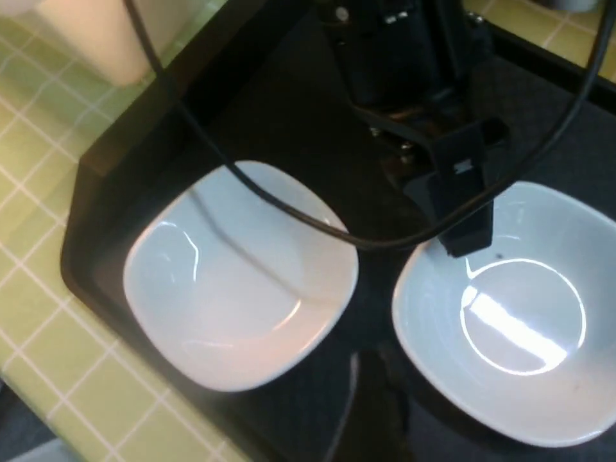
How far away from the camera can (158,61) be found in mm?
400

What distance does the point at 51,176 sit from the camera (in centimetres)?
42.3

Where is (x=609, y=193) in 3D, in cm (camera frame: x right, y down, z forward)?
(17.3, -2.1, 33.9)

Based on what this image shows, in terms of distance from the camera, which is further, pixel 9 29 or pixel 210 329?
pixel 9 29

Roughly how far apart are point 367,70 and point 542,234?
5.75 inches

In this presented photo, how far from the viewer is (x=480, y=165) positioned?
247 mm

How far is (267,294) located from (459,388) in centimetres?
12.4

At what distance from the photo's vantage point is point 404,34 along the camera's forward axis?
22.9 centimetres

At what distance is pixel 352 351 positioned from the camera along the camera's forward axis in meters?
0.337

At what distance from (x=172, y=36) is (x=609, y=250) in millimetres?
332

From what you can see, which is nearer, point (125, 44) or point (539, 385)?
point (539, 385)

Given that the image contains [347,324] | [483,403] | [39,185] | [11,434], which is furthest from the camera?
[11,434]

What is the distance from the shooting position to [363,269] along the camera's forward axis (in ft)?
1.155

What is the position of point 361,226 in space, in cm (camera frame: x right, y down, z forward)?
(3.3, -0.3, 36.2)

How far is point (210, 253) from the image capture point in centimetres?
36.9

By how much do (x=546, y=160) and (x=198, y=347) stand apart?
235mm

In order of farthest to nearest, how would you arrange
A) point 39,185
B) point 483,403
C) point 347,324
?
point 39,185 → point 347,324 → point 483,403

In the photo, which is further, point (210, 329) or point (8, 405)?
point (8, 405)

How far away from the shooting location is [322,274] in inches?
13.27

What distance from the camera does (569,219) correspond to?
31.5 cm

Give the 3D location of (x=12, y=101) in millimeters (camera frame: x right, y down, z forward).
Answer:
(-230, -101, 454)

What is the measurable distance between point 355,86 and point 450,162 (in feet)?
0.170

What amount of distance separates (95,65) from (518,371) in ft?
1.122
